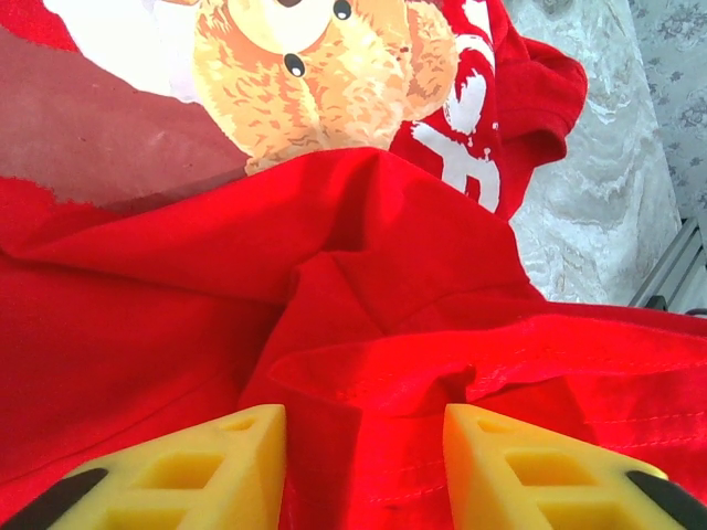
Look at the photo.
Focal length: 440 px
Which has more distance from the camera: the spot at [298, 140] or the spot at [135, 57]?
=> spot at [298, 140]
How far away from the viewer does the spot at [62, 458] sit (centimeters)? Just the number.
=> 12.0
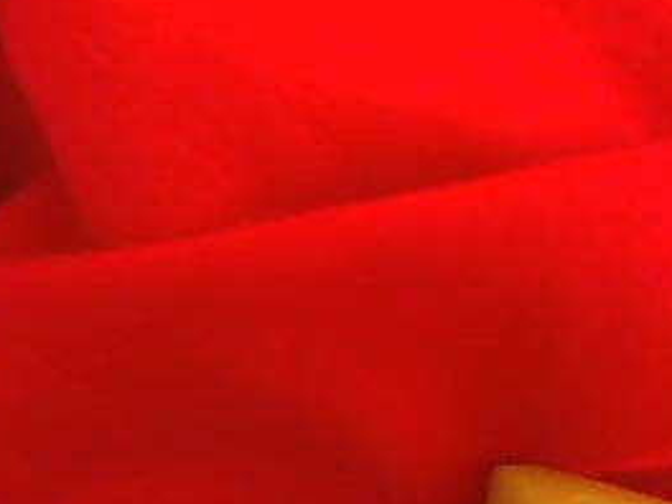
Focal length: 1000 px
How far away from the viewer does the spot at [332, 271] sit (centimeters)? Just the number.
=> 9.2
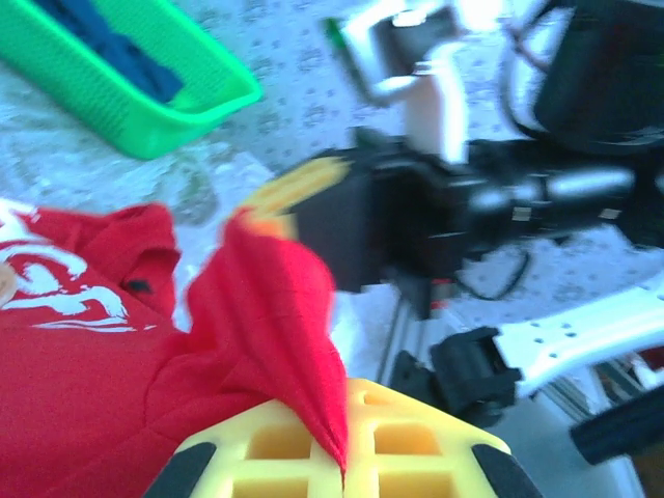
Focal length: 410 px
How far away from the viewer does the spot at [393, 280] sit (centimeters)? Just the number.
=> 19.8
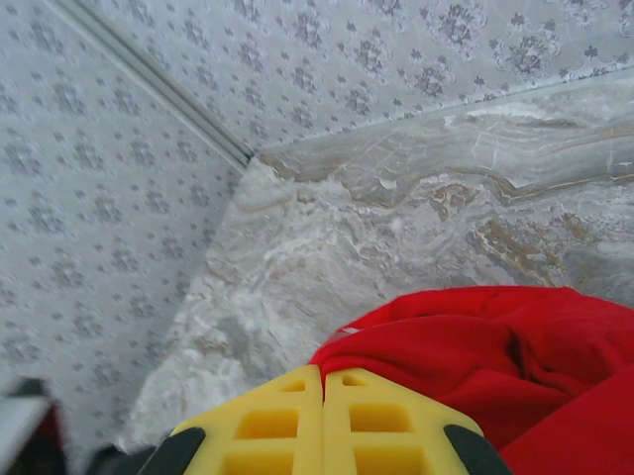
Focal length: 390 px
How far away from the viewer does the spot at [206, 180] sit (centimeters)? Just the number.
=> 76.2
